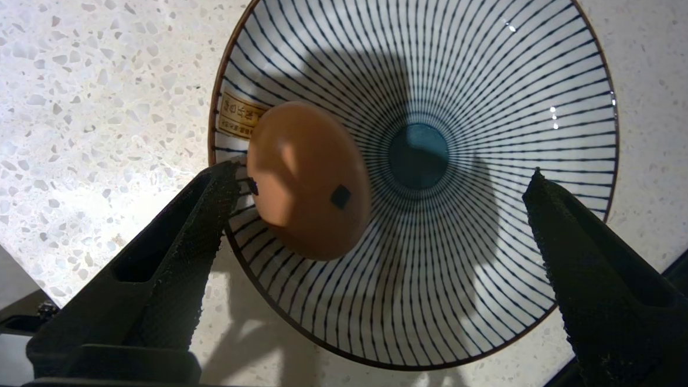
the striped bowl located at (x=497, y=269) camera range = 179 millimetres
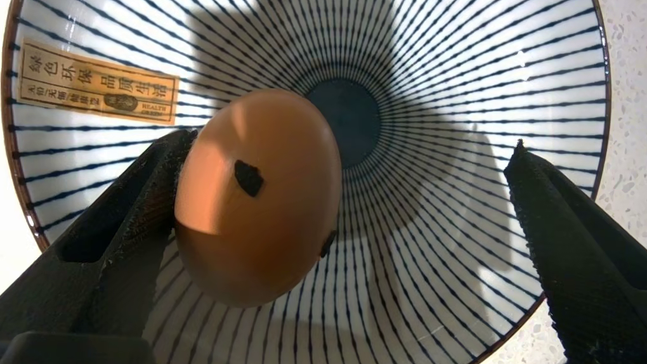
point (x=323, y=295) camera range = 140 millimetres
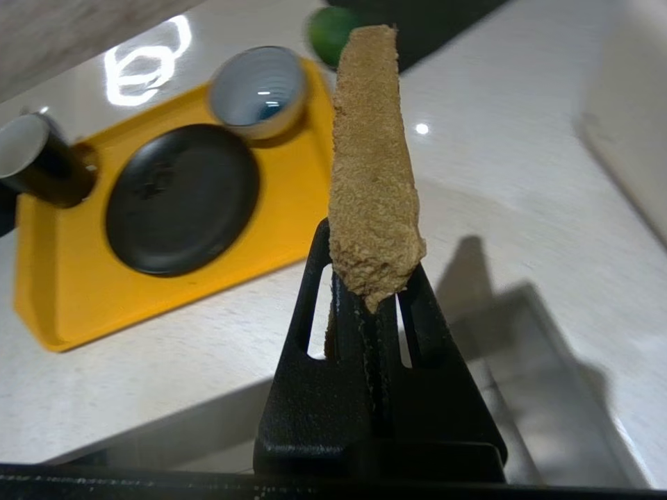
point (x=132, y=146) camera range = 589 millimetres
